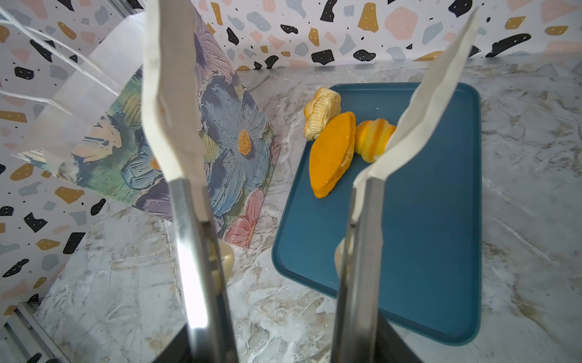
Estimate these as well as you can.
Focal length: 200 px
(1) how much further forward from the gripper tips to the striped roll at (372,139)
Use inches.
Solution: Roughly 9.8 inches ahead of the tips.
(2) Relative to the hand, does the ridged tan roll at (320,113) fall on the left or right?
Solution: Should be right.
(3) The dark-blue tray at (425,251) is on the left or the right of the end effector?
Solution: right
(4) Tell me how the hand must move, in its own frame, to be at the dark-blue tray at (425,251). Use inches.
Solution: In the tool frame, the offset from the fingertips to the dark-blue tray at (425,251) is 7.5 inches right, 4.7 inches down and 5.6 inches forward.
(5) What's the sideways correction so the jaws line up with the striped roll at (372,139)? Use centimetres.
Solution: 14.0 centimetres right, approximately.
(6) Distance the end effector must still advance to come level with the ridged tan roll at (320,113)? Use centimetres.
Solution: I'd say 28.9 centimetres.
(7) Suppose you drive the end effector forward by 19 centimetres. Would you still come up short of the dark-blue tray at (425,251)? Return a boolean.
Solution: false
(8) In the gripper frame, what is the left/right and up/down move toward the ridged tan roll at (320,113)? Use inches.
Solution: Move the gripper 2.4 inches right and 1.1 inches up.
